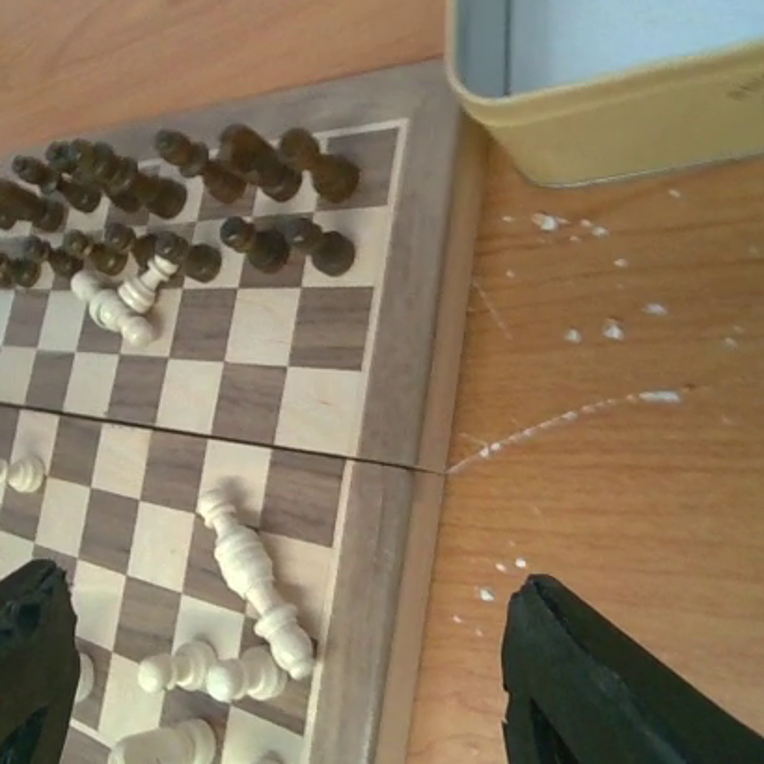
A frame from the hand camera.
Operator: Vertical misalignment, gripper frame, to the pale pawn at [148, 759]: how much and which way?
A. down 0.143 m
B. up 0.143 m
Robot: A
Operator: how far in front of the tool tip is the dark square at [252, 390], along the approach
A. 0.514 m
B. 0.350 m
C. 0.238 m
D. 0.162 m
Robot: D
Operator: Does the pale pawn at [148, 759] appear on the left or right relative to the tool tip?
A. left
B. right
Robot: A
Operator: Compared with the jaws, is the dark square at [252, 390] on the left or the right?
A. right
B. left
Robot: B
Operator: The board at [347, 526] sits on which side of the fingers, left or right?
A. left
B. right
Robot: B
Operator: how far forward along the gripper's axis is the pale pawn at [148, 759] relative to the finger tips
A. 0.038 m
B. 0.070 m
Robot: B
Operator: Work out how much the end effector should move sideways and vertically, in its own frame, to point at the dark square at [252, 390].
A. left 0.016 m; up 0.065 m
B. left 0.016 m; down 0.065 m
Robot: B
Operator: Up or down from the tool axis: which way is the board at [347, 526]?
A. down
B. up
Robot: A
